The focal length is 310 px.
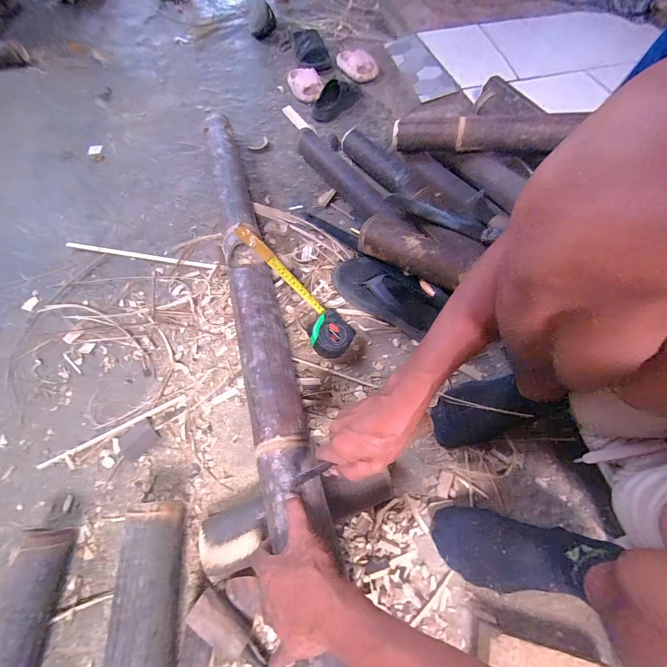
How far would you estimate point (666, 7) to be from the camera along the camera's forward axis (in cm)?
111.1

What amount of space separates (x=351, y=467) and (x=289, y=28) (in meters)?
1.556

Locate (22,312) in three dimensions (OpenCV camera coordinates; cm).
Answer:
(-66.2, -4.5, 66.0)

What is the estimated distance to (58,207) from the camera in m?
0.787

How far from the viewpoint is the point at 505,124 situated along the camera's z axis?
0.653 metres

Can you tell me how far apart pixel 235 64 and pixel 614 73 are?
1.329 metres

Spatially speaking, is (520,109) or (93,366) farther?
(520,109)

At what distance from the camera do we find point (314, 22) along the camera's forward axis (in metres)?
1.200

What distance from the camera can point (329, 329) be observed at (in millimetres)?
577

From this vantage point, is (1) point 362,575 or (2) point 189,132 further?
(2) point 189,132

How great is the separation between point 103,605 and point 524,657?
0.554m

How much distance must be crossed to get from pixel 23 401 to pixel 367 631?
2.242 ft

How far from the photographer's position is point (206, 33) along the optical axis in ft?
3.791

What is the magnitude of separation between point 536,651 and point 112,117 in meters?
1.524

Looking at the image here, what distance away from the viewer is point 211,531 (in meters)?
0.432

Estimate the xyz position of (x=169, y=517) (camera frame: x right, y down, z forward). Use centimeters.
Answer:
(-22.6, 25.3, 42.7)

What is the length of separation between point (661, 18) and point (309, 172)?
145.9cm

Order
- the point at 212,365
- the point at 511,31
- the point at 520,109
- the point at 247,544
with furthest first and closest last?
the point at 511,31
the point at 520,109
the point at 212,365
the point at 247,544

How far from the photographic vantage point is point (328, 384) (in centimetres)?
57.7

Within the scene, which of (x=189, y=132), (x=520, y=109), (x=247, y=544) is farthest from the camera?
(x=189, y=132)

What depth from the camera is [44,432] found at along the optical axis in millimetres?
543

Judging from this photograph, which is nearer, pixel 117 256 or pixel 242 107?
pixel 117 256

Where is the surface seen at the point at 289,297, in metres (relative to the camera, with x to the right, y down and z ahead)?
(-0.093, -0.076, 0.655)
